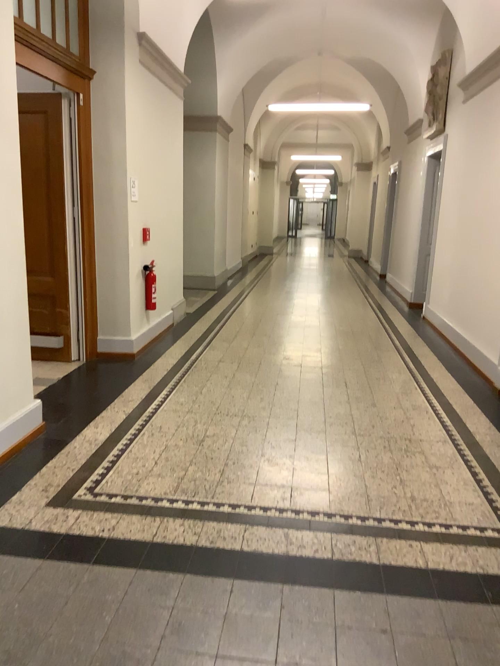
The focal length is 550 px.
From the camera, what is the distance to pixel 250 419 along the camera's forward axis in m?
3.94

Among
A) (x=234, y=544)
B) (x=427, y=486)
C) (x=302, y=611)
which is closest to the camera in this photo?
(x=302, y=611)

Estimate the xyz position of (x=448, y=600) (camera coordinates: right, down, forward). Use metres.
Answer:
(0.78, 1.07, 2.16)

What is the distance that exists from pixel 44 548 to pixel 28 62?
10.7 feet

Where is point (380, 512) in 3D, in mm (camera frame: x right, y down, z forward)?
(660, 940, 2783)

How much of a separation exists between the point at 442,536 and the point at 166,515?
51.6 inches

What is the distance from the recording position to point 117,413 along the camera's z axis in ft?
13.0

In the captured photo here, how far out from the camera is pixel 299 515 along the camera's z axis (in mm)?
2732

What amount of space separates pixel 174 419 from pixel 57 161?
2659 mm

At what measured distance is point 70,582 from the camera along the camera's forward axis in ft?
7.19

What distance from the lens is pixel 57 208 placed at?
16.3ft

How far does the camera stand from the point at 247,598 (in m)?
2.13

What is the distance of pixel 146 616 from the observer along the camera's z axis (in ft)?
6.62

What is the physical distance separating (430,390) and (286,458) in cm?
187

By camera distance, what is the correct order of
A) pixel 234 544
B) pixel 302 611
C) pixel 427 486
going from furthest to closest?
pixel 427 486, pixel 234 544, pixel 302 611

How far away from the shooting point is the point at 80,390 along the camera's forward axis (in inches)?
174

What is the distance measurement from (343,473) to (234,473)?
63cm

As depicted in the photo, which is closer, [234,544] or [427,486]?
[234,544]

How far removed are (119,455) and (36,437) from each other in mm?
623

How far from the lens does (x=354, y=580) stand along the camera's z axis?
2.26m

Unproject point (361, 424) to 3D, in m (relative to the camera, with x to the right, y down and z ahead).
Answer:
(0.80, 0.70, 3.93)
